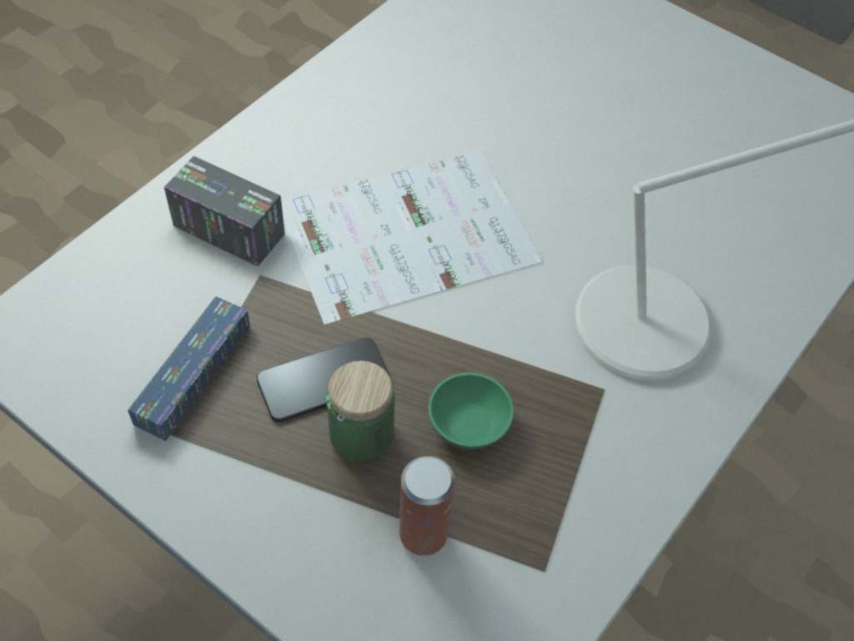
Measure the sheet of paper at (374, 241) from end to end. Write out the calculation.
Physical size ≈ 29.5 cm
Edge pixels: (300, 263), (509, 203)
Size in pixels = √((509 − 300)² + (263 − 203)²) = 217 px
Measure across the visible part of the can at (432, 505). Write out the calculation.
Physical size ≈ 5.1 cm
Edge pixels: (400, 504), (451, 507)
Size in pixels = √((451 − 400)² + (507 − 504)²) = 51 px
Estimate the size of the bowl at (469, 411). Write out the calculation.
Physical size ≈ 9.7 cm
Edge pixels: (429, 411), (513, 411)
Size in pixels = 513 − 429 = 84 px
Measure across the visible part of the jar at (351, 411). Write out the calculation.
Physical size ≈ 7.1 cm
Edge pixels: (328, 411), (394, 411)
Size in pixels = 394 − 328 = 66 px
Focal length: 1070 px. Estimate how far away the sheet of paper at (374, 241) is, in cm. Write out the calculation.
Distance from the camera = focal length × physical size / size in pixels = 1070 × 29.5 / 217 = 145.5 cm
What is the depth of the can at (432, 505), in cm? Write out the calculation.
Distance from the camera = focal length × physical size / size in pixels = 1070 × 5.1 / 51 = 107.0 cm
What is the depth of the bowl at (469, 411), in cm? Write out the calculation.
Distance from the camera = focal length × physical size / size in pixels = 1070 × 9.7 / 84 = 123.6 cm
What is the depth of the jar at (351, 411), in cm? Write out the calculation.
Distance from the camera = focal length × physical size / size in pixels = 1070 × 7.1 / 66 = 115.1 cm
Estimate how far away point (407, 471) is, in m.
1.058
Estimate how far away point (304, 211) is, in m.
1.422
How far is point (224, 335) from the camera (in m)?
1.261
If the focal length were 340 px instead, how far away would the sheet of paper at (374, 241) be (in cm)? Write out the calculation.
Distance from the camera = focal length × physical size / size in pixels = 340 × 29.5 / 217 = 46.2 cm
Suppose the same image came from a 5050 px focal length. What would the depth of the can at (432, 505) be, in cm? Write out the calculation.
Distance from the camera = focal length × physical size / size in pixels = 5050 × 5.1 / 51 = 505.0 cm
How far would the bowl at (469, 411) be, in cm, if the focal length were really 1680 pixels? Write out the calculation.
Distance from the camera = focal length × physical size / size in pixels = 1680 × 9.7 / 84 = 194.0 cm
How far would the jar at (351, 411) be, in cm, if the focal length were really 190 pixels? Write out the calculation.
Distance from the camera = focal length × physical size / size in pixels = 190 × 7.1 / 66 = 20.4 cm
